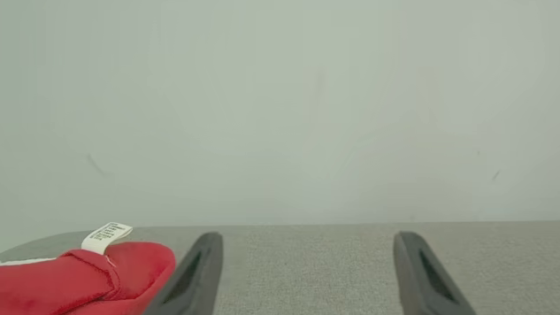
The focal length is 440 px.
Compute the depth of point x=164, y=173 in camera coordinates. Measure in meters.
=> 0.609 m
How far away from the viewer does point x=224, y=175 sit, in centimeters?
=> 60.9 cm
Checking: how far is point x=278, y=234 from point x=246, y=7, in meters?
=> 0.286 m
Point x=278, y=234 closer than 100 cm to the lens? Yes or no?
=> yes
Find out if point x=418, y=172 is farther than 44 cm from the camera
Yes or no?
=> yes
